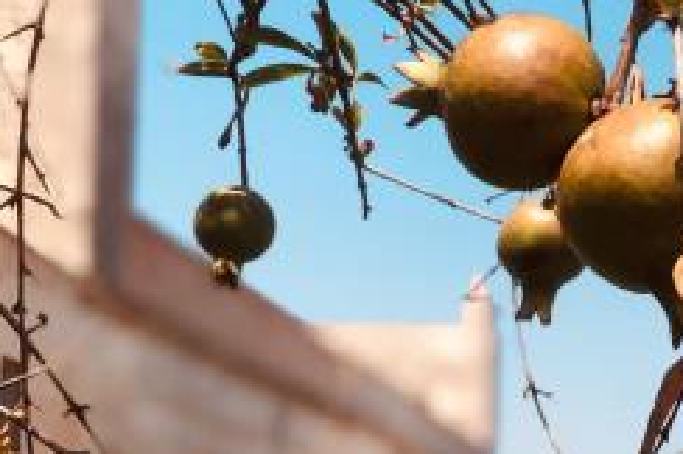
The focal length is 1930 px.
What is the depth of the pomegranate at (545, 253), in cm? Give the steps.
Edges: (515, 205), (550, 321)
Actual size ≈ 7.5 cm
Size in the image = sqrt((550 - 515)^2 + (321 - 205)^2) = 121 px
Depth = focal length * actual size / size in the image = 1930 * 7.5 / 121 = 119.6 cm
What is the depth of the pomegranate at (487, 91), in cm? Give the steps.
Edges: (394, 99), (601, 99)
Actual size ≈ 10.9 cm
Size in the image = 601 - 394 = 207 px
Depth = focal length * actual size / size in the image = 1930 * 10.9 / 207 = 101.6 cm
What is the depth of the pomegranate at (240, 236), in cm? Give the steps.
Edges: (233, 185), (233, 287)
Actual size ≈ 7.4 cm
Size in the image = 287 - 185 = 102 px
Depth = focal length * actual size / size in the image = 1930 * 7.4 / 102 = 140.0 cm
